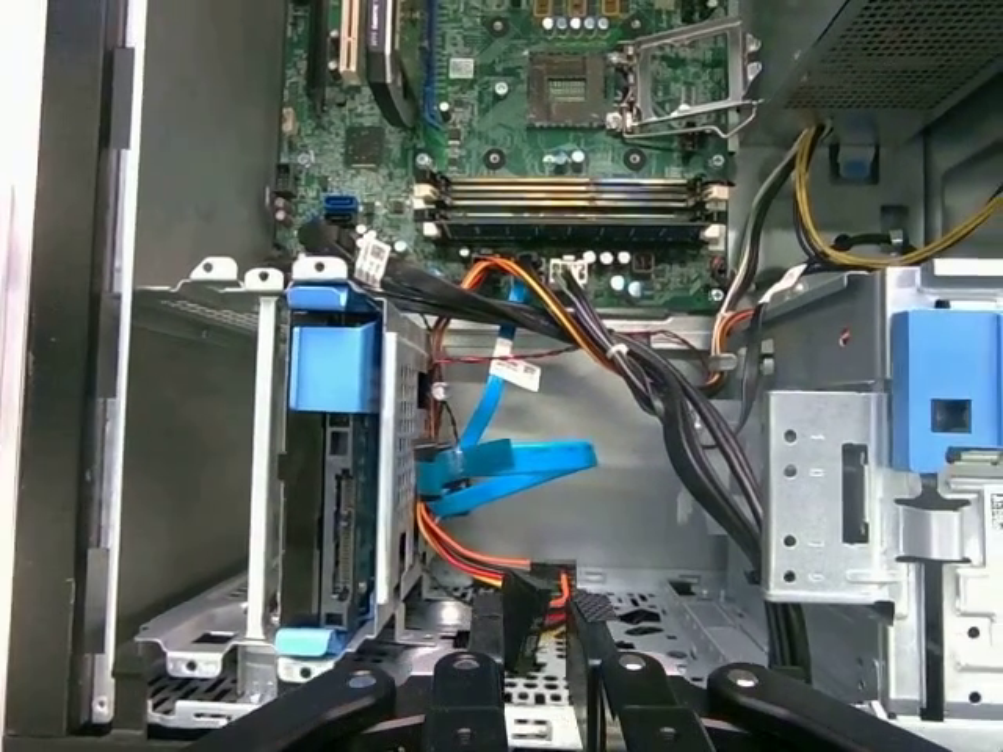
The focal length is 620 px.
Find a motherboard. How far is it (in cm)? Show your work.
Pixel: (450, 129)
Endpoints: (281, 157), (729, 157)
Size in the image = 729 - 281 = 448 px
Actual size ≈ 24.3 cm
Depth = focal length · actual size / size in the image = 620 · 24.3 / 448 = 33.6 cm
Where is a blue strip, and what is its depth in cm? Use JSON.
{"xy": [481, 415], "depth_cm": 27.5}
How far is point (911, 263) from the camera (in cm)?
27.3
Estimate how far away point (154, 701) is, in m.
0.18
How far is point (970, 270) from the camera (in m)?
0.17
